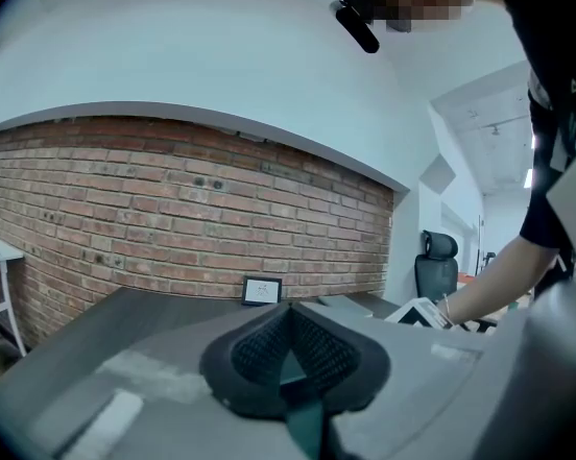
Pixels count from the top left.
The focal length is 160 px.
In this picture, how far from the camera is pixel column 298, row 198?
68.1 centimeters

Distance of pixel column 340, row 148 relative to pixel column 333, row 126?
10.5 centimeters

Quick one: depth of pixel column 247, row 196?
59.6 centimeters

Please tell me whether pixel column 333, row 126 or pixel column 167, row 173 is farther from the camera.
pixel column 333, row 126

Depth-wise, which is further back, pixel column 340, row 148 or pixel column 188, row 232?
pixel column 340, row 148

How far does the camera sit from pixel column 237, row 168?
57.6 centimeters

